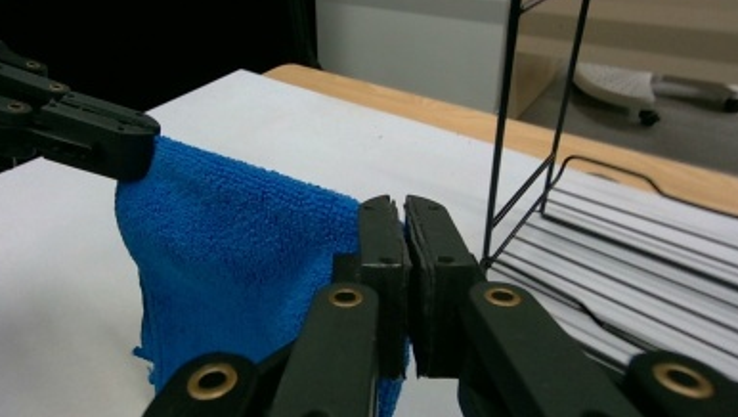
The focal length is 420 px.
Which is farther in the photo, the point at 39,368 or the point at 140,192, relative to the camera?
the point at 39,368

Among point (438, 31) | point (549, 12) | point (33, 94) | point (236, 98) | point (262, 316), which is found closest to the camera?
point (262, 316)

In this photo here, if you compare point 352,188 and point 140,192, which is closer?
point 140,192

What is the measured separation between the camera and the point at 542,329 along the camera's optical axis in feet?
0.202

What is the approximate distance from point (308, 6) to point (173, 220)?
1614 millimetres

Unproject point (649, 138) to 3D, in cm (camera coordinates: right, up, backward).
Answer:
(102.7, 25.6, -153.0)

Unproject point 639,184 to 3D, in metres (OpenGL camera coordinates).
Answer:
(0.265, 0.024, -0.410)

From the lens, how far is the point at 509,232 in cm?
34.7

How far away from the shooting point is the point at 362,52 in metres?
1.818

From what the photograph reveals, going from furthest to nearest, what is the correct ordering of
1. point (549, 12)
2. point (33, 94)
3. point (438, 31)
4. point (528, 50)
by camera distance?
point (438, 31), point (528, 50), point (549, 12), point (33, 94)

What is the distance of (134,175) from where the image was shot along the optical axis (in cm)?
17.3

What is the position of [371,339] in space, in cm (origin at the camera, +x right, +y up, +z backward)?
(0.0, -1.9, -6.0)

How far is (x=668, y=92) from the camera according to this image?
5.785 feet

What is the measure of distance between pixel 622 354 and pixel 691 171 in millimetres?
265

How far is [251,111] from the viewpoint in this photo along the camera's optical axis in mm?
565

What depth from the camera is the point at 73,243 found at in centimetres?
37.7

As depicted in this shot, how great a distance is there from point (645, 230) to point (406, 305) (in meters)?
0.336

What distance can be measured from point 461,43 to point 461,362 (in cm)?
159.8

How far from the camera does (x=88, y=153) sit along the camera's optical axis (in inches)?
6.49

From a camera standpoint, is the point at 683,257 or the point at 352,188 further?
the point at 352,188

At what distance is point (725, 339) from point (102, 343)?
0.411 m

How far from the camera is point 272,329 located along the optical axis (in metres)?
0.142

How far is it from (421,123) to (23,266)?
424mm
